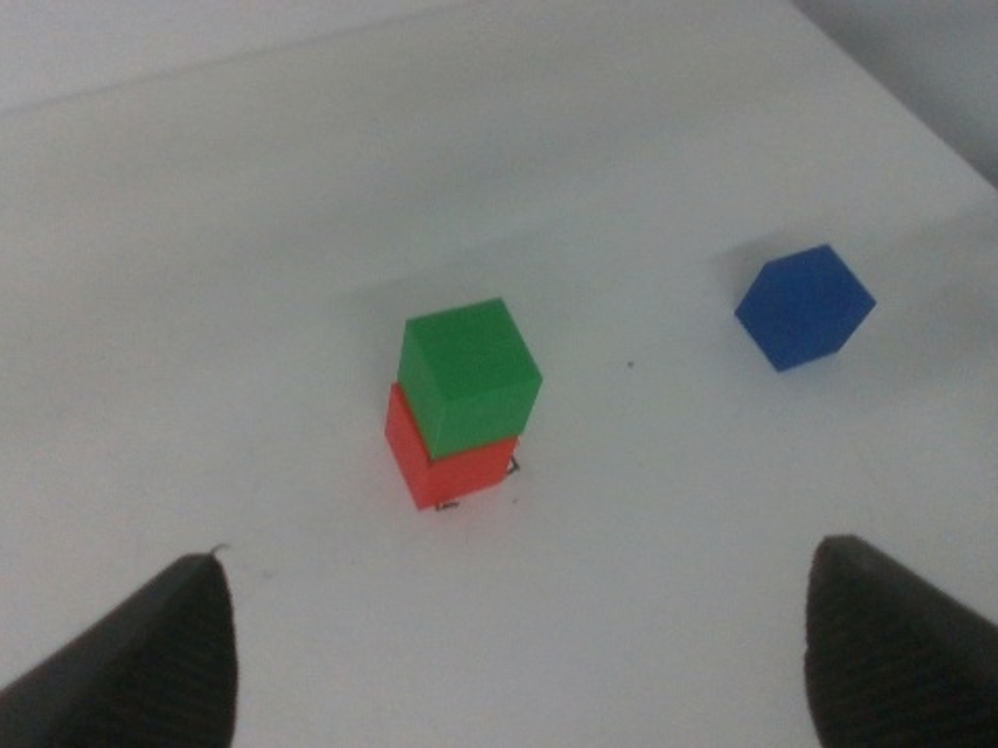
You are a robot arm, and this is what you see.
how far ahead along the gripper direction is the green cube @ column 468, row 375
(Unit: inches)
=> 11.2 in
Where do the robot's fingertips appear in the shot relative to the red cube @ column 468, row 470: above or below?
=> below
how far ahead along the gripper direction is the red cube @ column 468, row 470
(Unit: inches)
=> 12.6 in
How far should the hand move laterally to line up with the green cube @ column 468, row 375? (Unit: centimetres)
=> left: 1.2 cm
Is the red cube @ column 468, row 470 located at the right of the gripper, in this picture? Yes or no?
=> no
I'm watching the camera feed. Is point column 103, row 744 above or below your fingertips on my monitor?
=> below
